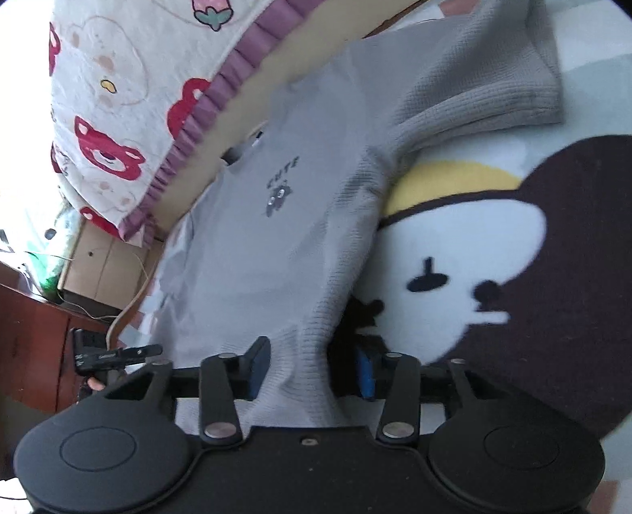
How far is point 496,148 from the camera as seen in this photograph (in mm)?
136

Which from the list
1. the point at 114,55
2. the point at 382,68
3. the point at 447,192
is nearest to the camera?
the point at 447,192

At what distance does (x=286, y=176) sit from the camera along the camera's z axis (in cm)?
33.4

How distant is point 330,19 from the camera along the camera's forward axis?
1.023 feet

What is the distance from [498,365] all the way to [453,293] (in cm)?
4.2

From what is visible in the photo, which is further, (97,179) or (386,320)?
(97,179)

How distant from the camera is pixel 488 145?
0.461 ft

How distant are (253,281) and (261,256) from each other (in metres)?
0.027

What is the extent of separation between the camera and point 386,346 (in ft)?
0.493

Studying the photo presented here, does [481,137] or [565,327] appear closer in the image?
[565,327]

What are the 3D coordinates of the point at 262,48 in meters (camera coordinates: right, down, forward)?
(-0.076, -0.311, 0.366)

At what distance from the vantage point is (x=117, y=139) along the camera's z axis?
1.888 ft

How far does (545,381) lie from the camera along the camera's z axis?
83 millimetres

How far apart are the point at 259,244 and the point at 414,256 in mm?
200

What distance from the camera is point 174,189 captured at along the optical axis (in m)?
0.770

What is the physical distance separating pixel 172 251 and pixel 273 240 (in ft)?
2.082

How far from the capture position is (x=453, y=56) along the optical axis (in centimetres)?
14.9

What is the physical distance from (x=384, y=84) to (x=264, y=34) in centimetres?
23.2

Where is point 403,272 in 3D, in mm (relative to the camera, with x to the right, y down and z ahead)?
(48, 8, 160)

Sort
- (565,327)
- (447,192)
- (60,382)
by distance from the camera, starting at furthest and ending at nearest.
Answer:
(60,382), (447,192), (565,327)

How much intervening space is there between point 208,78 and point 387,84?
0.341 meters

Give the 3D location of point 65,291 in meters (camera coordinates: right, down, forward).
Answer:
(-0.972, 0.116, 0.869)

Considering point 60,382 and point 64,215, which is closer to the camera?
point 60,382
